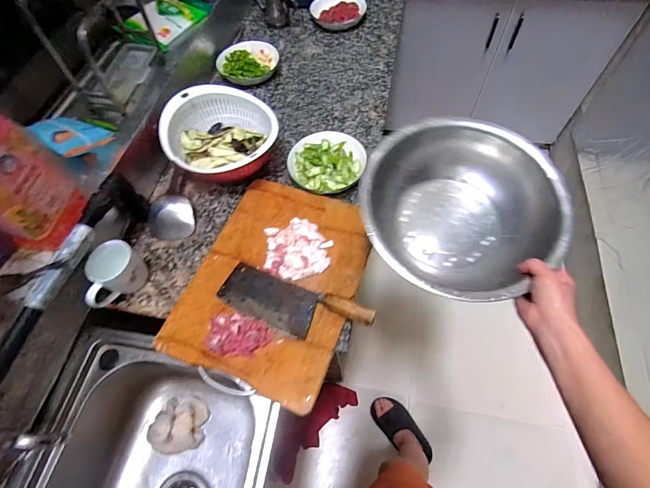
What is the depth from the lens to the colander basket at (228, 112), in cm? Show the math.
Edge pixels: (158, 132), (279, 132)
Actual size parallel to the image plane ≈ 27.2 cm
Size in pixels = 279 − 158 = 121 px
Focal length ≈ 340 px
Distance from the camera = focal length × actual size / size in pixels = 340 × 27.2 / 121 = 76.4 cm
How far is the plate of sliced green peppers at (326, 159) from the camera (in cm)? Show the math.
Edge pixels: (286, 163), (365, 163)
Actual size parallel to the image plane ≈ 17.8 cm
Size in pixels = 365 − 286 = 79 px
Distance from the camera = focal length × actual size / size in pixels = 340 × 17.8 / 79 = 76.6 cm
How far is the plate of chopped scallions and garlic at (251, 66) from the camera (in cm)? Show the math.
Edge pixels: (215, 62), (278, 62)
Actual size parallel to the image plane ≈ 18.0 cm
Size in pixels = 278 − 215 = 63 px
Distance from the camera = focal length × actual size / size in pixels = 340 × 18.0 / 63 = 97.1 cm
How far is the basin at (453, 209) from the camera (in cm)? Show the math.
Edge pixels: (359, 207), (572, 207)
Actual size parallel to the image plane ≈ 31.6 cm
Size in pixels = 572 − 359 = 213 px
Distance from the camera = focal length × actual size / size in pixels = 340 × 31.6 / 213 = 50.4 cm
